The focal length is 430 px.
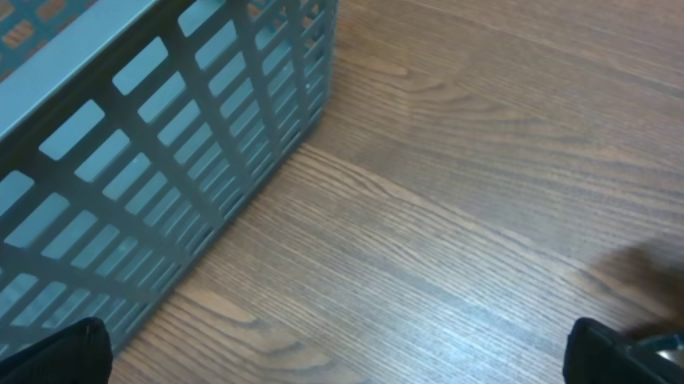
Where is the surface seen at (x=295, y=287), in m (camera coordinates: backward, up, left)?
(-0.369, -0.081, 0.040)

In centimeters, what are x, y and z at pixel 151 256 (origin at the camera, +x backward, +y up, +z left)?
(-27.1, -4.1, 12.1)

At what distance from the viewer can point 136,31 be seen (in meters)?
0.14

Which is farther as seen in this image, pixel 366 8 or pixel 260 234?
pixel 366 8

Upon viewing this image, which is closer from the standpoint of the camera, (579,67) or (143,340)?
(143,340)

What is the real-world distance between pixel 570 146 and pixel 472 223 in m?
0.12

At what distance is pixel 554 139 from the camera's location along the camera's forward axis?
41.4 centimetres

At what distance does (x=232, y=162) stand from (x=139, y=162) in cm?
8.5

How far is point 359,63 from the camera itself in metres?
0.46

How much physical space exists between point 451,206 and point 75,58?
1.061 feet

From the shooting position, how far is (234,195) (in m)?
0.33

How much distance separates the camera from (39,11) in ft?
1.19

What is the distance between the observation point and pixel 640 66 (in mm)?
442

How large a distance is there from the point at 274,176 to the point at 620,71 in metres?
0.36

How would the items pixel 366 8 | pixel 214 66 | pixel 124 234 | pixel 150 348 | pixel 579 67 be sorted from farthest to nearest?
pixel 366 8, pixel 579 67, pixel 150 348, pixel 124 234, pixel 214 66

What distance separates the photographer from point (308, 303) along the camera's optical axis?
1.193 ft

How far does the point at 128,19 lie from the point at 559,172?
37.9cm

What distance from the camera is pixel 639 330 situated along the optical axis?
346mm

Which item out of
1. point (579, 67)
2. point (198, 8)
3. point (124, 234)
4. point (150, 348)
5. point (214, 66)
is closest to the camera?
point (198, 8)

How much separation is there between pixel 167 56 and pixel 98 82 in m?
0.03

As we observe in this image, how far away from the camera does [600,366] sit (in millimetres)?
79

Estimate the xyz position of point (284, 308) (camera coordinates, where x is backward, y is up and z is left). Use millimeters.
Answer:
(-363, -98, 48)
